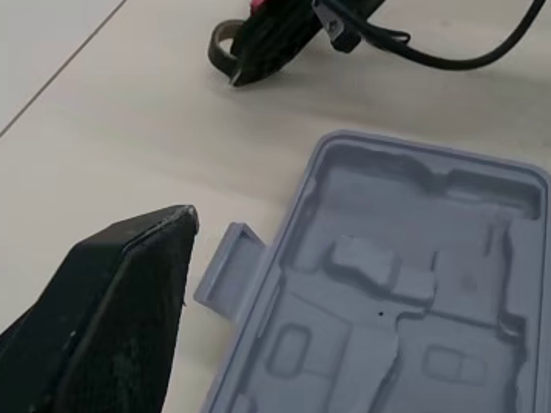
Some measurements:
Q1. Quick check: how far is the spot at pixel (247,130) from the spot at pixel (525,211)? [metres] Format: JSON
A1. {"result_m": 0.160}

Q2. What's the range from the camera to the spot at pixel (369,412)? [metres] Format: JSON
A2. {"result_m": 0.232}

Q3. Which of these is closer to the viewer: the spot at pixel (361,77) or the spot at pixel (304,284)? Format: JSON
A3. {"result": "spot at pixel (304,284)"}

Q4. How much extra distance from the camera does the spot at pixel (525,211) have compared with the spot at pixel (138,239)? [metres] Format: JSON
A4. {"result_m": 0.197}

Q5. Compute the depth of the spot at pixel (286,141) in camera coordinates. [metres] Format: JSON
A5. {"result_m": 0.342}

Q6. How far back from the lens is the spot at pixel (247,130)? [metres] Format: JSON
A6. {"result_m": 0.351}

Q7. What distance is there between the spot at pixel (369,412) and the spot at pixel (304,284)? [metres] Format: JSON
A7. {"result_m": 0.062}

